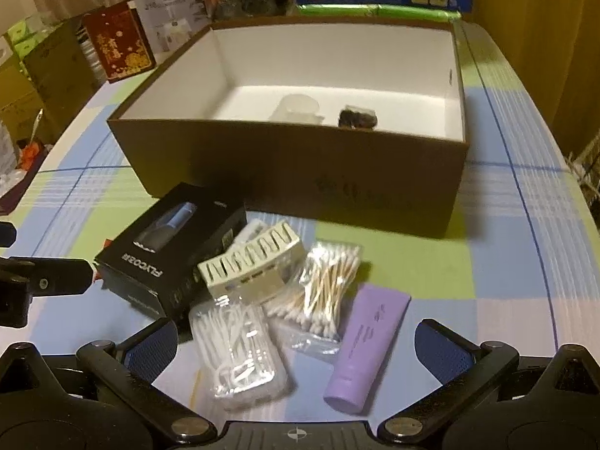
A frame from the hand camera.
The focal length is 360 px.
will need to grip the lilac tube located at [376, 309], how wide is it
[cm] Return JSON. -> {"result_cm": 3.4}
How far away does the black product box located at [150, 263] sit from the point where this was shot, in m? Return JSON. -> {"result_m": 0.273}
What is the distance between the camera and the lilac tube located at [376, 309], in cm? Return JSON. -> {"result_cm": 27.5}
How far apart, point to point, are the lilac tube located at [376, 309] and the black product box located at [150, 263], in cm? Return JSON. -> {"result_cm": 18.2}
